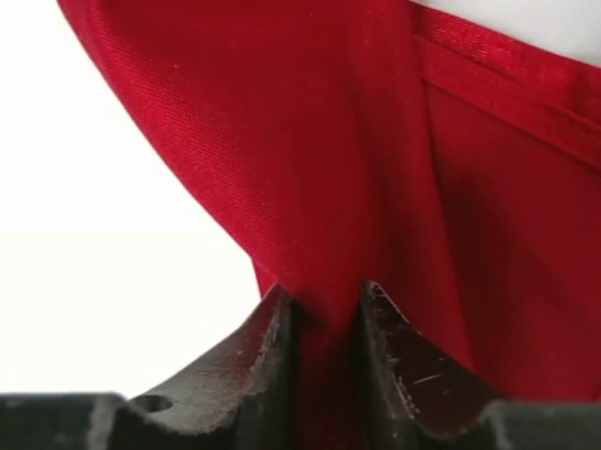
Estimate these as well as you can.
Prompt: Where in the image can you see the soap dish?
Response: I can't spot any soap dish.

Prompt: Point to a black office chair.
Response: I can't tell, because I don't see any black office chair.

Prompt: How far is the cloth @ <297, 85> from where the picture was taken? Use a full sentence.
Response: From the viewpoint of this photo, the cloth @ <297, 85> is 137mm away.

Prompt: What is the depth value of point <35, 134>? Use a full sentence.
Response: Point <35, 134> lies at roughly 199mm from the camera.

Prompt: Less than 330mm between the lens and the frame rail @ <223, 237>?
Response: I don't see the frame rail anywhere in the frame.

